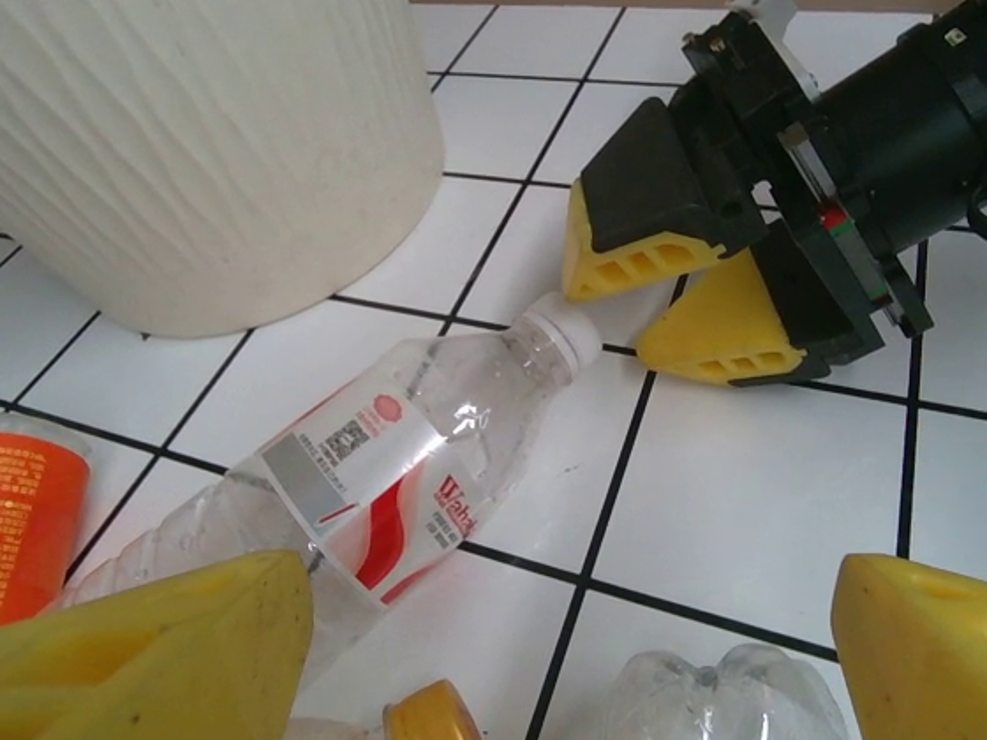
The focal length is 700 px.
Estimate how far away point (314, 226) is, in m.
0.32
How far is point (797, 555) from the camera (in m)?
0.23
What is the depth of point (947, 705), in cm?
6.7
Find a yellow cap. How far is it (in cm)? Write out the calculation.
Position in the image: (432, 721)
Edges: (383, 716), (471, 716)
Apparent size = 471 - 383 = 88 px
True size ~ 2.3 cm
Depth = focal length * true size / apparent size = 700 * 2.3 / 88 = 18.3 cm
